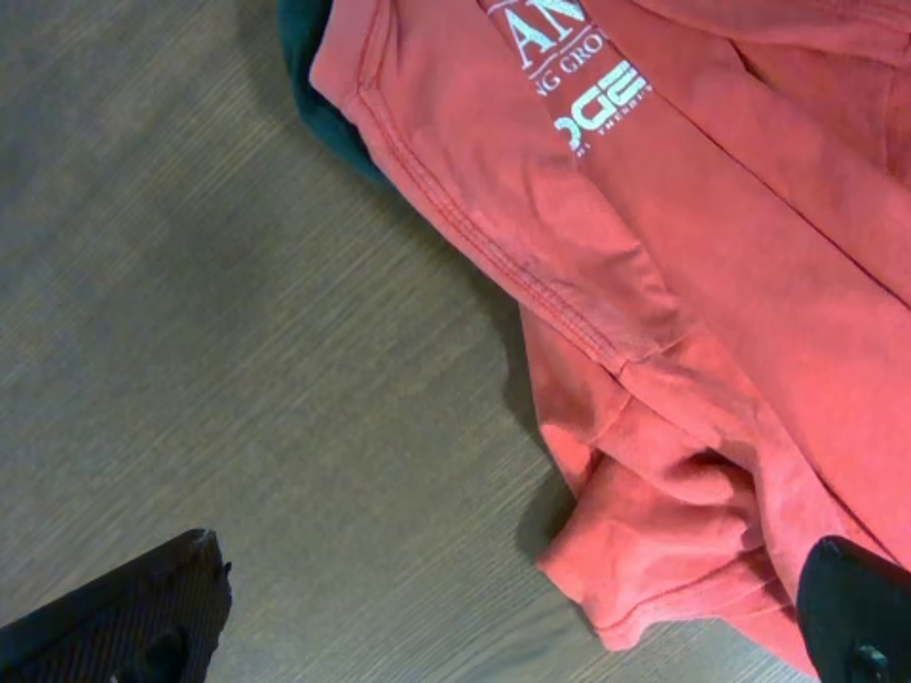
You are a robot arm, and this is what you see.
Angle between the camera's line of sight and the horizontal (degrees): 82 deg
